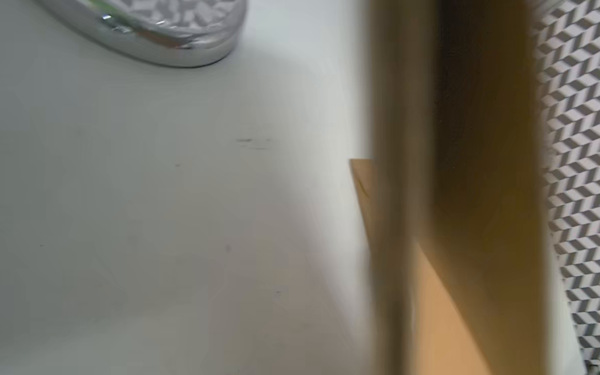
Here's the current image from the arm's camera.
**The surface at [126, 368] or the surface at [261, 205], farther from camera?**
The surface at [261, 205].

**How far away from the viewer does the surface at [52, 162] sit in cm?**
22.3 cm.

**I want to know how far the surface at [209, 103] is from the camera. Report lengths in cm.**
28.5 cm.

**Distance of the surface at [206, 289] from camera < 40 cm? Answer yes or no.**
Yes.

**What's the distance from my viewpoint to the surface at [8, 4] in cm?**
24.4 cm.

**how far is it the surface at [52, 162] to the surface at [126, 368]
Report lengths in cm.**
11.1 cm.

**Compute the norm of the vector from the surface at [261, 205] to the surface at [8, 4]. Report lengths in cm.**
16.5 cm.

